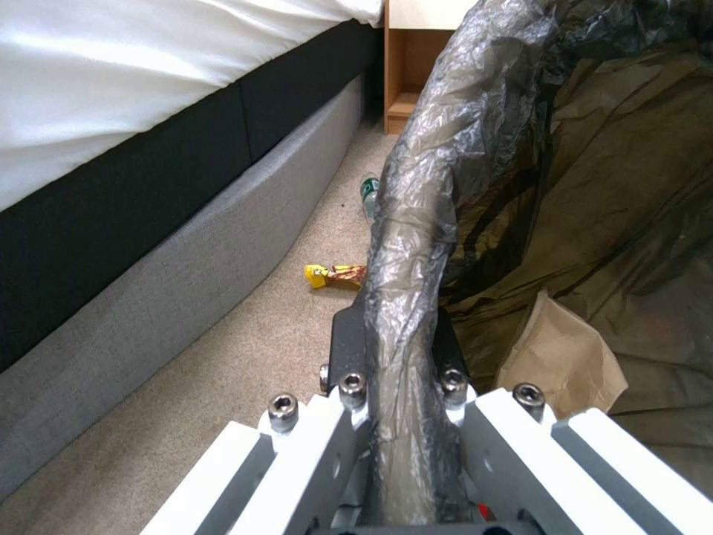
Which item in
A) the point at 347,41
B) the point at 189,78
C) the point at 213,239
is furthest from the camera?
the point at 347,41

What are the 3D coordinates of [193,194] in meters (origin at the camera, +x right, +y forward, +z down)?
(-0.258, 0.575, -0.091)

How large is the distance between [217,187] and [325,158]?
16.07 inches

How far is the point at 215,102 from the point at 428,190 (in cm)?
55.8

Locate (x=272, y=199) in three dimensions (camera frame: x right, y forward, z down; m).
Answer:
(-0.166, 0.735, -0.108)

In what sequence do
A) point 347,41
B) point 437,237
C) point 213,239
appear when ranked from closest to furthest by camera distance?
1. point 437,237
2. point 213,239
3. point 347,41

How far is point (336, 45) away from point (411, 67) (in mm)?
618

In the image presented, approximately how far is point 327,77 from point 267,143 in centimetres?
28.7

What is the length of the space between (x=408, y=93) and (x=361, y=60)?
13.62 inches

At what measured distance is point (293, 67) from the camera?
2.531 ft

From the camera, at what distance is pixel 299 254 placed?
0.84 metres

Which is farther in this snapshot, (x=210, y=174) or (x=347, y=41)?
(x=347, y=41)

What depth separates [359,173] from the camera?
1094mm

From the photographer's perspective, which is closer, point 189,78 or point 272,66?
point 189,78

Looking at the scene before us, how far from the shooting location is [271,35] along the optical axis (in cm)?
67.8

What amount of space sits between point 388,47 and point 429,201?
1.18 metres

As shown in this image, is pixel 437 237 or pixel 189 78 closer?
pixel 437 237

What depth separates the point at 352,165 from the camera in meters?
1.12

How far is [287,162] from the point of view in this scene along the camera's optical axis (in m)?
0.76

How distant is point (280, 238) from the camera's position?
79.6 centimetres

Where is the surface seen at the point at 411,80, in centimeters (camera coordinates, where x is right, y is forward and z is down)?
(23.6, 149.2, -58.9)

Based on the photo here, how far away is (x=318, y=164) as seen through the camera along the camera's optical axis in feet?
3.03

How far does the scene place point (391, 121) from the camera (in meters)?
1.30
